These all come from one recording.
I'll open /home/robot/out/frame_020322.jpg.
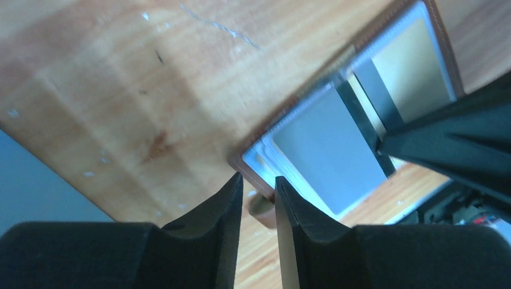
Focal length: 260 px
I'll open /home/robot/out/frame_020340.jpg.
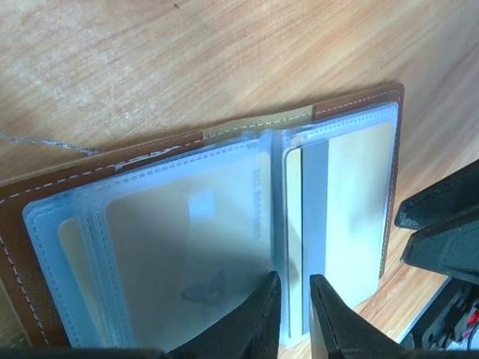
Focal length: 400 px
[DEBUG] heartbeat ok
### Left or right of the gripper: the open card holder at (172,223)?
left

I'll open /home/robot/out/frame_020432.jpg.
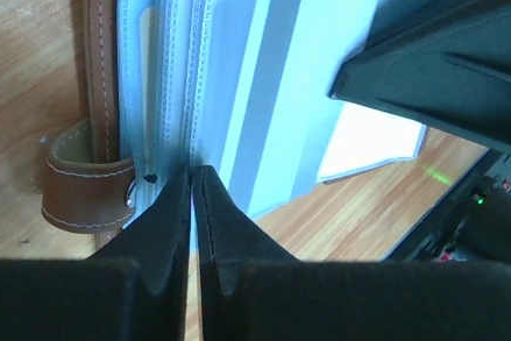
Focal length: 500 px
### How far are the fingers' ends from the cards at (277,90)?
35 millimetres

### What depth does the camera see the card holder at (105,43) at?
121 millimetres

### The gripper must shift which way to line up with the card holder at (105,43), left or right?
left

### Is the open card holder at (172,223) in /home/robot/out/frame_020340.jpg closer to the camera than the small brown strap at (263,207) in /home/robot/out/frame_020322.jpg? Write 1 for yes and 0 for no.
1

